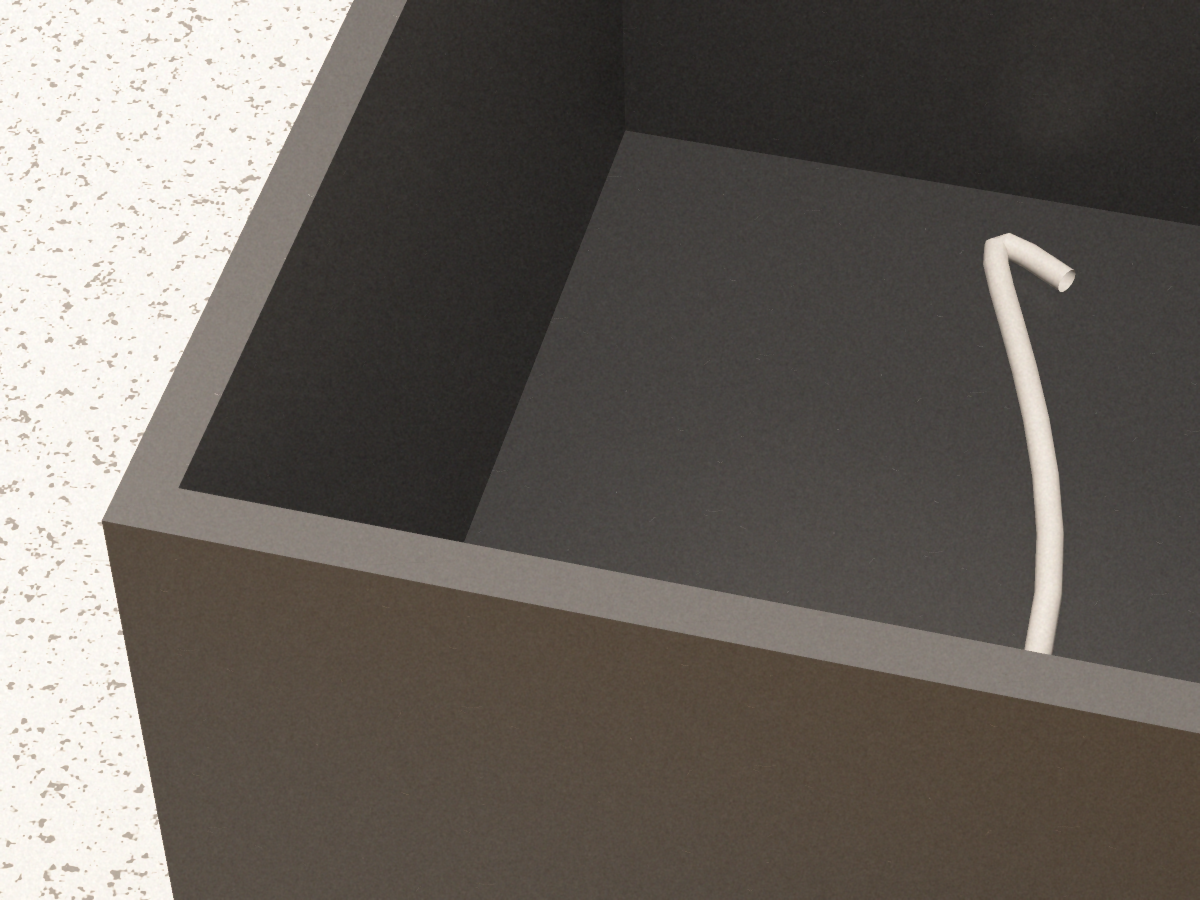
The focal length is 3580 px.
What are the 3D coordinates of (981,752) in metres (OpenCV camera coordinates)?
(0.062, 0.049, 0.580)

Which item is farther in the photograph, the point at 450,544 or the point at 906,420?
the point at 906,420

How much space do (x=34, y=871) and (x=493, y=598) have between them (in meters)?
0.21

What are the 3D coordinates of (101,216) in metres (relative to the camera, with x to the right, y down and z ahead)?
(-0.124, -0.058, 0.894)

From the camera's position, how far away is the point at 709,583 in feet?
2.64

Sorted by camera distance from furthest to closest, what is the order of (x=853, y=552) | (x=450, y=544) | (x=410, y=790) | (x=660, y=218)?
1. (x=660, y=218)
2. (x=853, y=552)
3. (x=410, y=790)
4. (x=450, y=544)

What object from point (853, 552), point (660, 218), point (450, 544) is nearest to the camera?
point (450, 544)

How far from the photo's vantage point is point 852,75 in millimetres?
873

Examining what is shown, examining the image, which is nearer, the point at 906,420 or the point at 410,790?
the point at 410,790

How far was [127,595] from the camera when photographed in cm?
61.1

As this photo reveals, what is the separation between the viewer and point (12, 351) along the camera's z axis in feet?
2.83

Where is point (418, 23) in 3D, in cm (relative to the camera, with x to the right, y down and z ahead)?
(-3.5, -8.3, 69.7)

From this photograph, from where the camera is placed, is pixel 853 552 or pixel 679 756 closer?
pixel 679 756

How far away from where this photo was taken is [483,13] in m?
0.74

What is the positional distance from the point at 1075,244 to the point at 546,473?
148 mm

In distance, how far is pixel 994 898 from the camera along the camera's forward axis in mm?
608

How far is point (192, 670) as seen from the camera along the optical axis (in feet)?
2.04

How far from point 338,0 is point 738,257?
0.477ft

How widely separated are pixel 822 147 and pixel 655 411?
9.5 centimetres

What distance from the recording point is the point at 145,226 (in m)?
0.89

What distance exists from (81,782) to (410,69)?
7.13 inches

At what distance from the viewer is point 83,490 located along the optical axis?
83.2 centimetres

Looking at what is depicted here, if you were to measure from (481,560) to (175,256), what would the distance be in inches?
12.33
